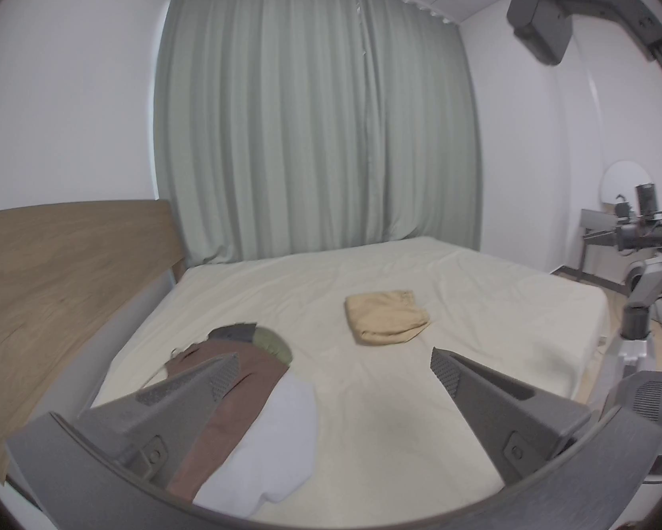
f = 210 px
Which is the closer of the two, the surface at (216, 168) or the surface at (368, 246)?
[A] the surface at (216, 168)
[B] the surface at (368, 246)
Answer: [A]
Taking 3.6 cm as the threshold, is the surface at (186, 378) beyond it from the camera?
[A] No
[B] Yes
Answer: [B]
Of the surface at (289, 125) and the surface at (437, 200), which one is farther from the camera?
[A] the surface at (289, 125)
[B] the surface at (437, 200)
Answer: [B]
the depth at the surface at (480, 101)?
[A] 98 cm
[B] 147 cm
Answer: [B]
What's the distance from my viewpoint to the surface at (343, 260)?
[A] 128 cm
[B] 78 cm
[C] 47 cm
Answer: [A]
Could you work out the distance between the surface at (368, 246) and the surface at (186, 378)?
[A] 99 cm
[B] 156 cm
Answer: [B]
